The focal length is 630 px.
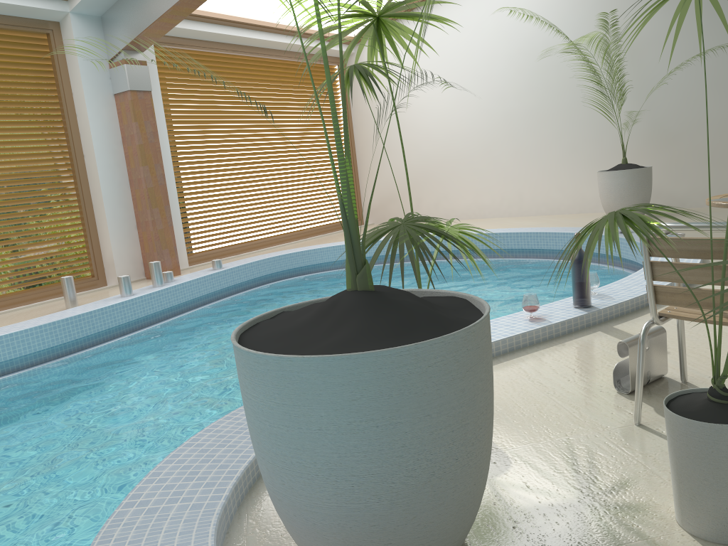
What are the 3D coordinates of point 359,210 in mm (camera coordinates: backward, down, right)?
(-11645, -1162, -85)

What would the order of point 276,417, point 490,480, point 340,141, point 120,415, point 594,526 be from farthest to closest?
point 120,415, point 490,480, point 594,526, point 340,141, point 276,417

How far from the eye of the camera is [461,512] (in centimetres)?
149

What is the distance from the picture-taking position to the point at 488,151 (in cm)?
1008

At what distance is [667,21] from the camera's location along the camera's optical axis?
8.31 m

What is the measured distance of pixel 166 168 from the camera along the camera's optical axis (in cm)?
792

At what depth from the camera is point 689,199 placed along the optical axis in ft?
28.1

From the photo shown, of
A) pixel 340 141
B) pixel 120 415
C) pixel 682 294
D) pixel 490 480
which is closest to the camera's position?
pixel 340 141

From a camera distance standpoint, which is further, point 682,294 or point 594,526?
point 682,294

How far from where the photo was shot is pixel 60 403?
411 centimetres

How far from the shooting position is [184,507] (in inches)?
74.7

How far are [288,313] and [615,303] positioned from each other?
254cm

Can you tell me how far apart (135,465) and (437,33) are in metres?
8.91

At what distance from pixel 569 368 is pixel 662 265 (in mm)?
879

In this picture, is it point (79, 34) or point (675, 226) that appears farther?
point (79, 34)

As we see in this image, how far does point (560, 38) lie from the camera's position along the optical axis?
29.9 ft

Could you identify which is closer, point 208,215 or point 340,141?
point 340,141

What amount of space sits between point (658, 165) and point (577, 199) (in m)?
1.20

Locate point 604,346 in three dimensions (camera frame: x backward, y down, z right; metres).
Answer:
(-3.19, 0.37, 1.22)

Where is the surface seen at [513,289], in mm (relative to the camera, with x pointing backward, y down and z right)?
(-5957, 158, 1414)

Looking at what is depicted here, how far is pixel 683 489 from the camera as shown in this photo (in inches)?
63.5

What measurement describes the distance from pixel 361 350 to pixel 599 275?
531 cm

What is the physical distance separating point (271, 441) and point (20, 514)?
187 cm
